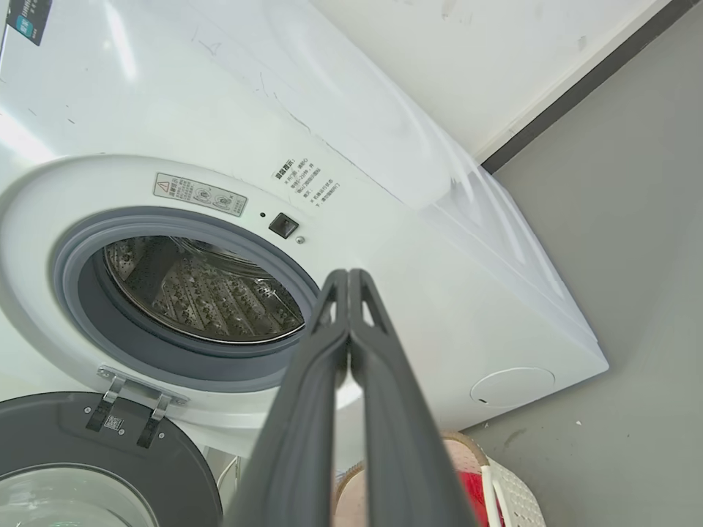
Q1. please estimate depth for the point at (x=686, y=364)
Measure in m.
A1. Looks like 0.444 m.

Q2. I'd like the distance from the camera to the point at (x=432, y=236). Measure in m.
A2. 0.341 m or so.

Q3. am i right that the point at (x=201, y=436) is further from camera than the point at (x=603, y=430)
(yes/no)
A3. yes

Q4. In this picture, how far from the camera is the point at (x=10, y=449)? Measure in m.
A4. I'd estimate 0.443 m.

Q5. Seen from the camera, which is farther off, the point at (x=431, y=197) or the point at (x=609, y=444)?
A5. The point at (x=609, y=444) is more distant.

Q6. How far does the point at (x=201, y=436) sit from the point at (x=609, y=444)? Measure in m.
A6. roughly 0.642 m

